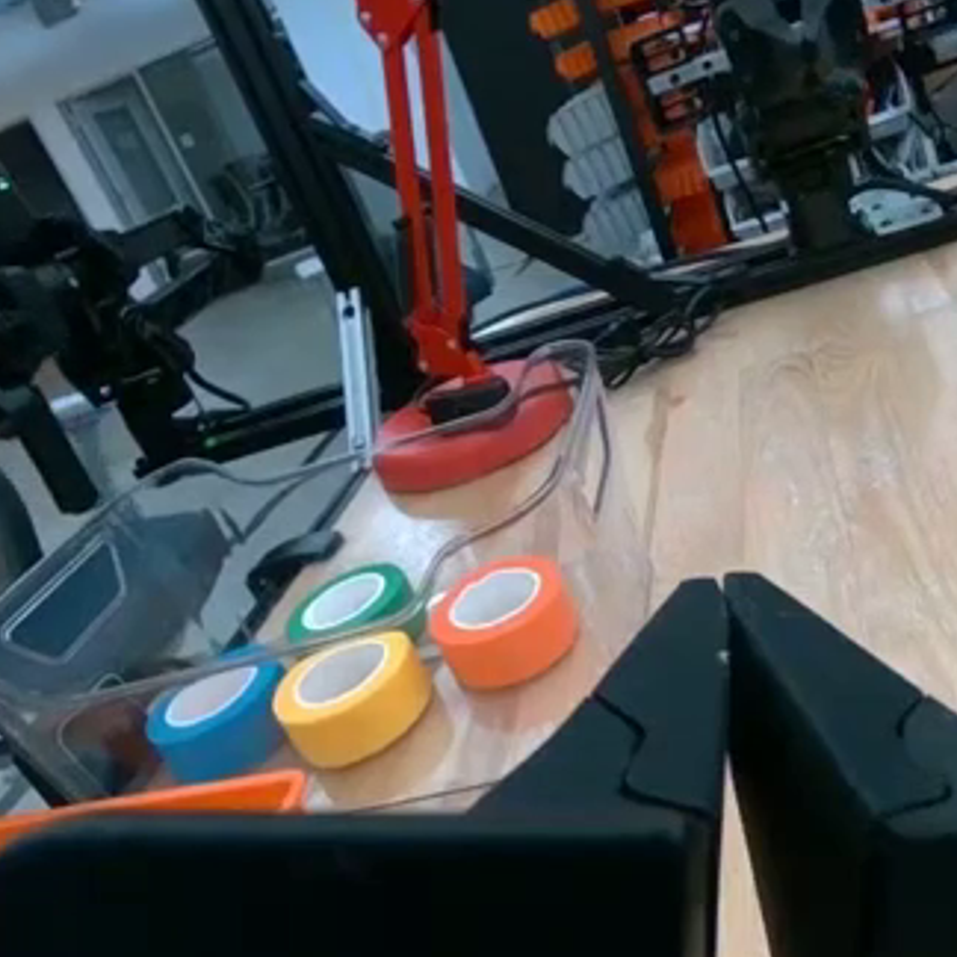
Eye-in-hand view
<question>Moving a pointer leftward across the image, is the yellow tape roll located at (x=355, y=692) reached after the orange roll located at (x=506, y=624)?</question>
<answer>Yes</answer>
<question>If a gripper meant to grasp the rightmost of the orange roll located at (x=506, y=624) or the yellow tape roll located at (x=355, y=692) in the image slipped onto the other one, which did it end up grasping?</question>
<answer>The yellow tape roll</answer>
